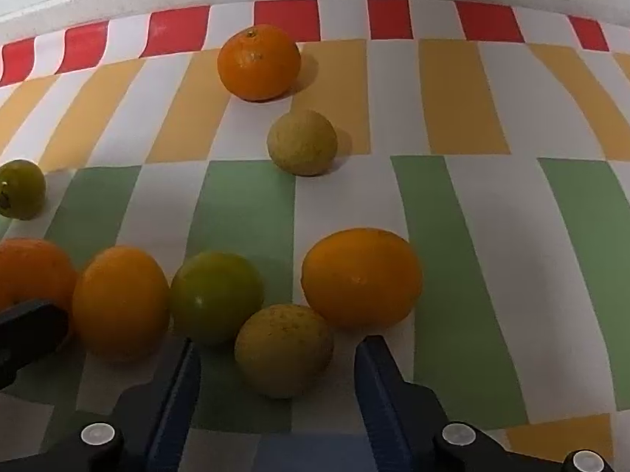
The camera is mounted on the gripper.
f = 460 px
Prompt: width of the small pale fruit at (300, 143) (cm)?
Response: 3 centimetres

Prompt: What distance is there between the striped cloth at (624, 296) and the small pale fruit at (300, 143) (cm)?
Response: 14 centimetres

